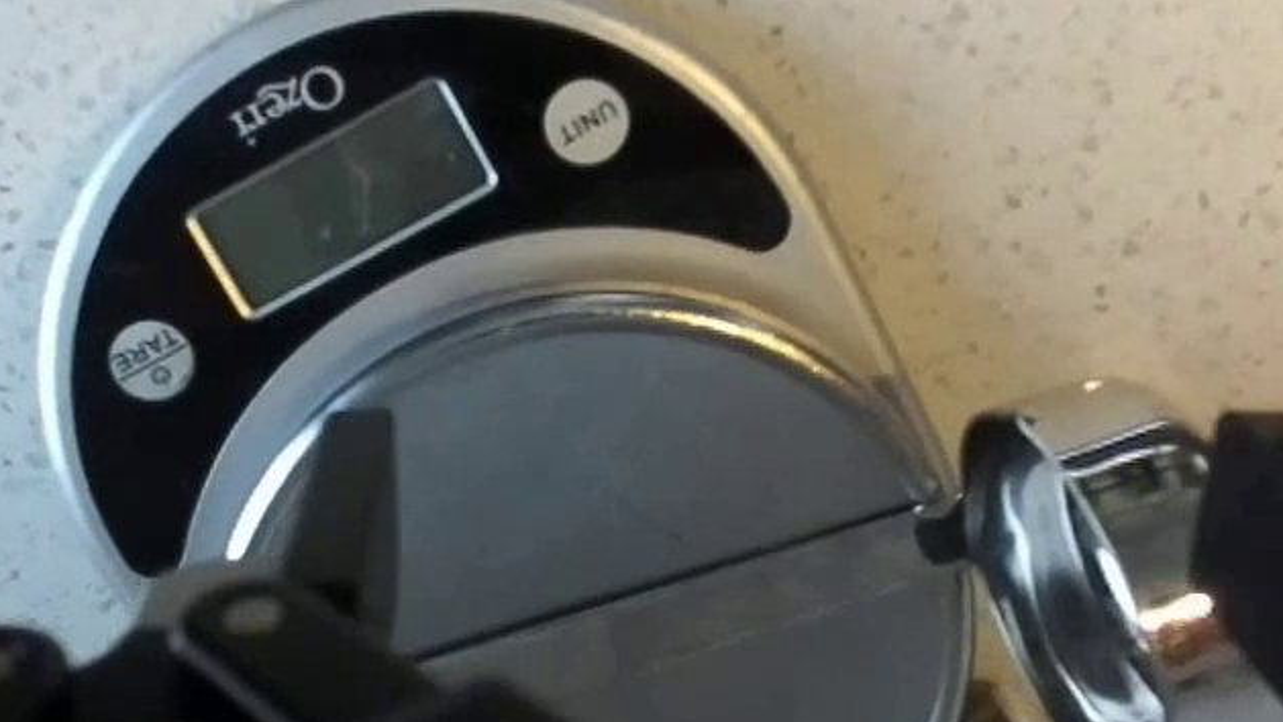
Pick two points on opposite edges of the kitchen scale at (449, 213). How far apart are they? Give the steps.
True size ≈ 16.5 cm
Edges: (81, 195), (941, 505)
Size in pixels = √((941 - 81)² + (505 - 195)²) = 914 px
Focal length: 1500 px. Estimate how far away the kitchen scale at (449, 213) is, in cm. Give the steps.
Distance from the camera = focal length · true size / size in pixels = 1500 · 16.5 / 914 = 27.1 cm
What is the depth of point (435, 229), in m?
0.27
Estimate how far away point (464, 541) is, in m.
0.27
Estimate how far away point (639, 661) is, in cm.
27.8
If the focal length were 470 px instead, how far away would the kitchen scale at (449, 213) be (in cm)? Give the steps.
Distance from the camera = focal length · true size / size in pixels = 470 · 16.5 / 914 = 8.5 cm
